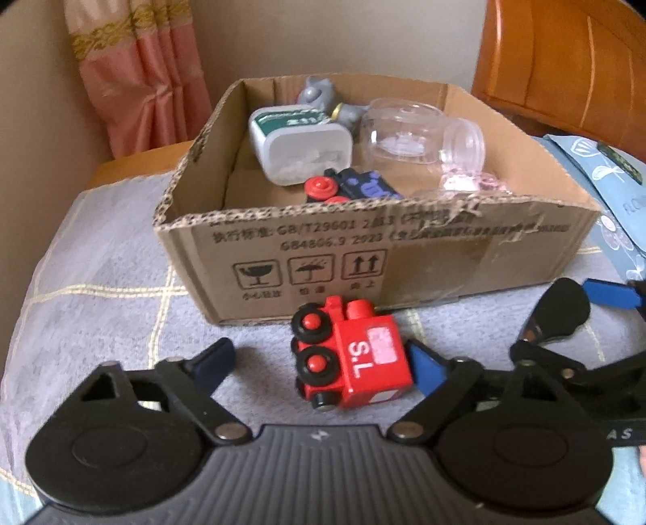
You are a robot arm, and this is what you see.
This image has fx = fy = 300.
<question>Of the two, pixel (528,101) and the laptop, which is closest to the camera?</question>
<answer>Not in frame</answer>
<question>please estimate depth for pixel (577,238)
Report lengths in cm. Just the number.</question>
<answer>14.0</answer>
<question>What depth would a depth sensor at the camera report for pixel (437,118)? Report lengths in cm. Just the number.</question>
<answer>24.0</answer>
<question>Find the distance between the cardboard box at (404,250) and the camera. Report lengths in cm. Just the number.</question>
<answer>13.1</answer>
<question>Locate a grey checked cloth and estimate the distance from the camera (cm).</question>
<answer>(101,283), 17.6 centimeters</answer>
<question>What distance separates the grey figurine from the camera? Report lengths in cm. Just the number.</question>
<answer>24.8</answer>
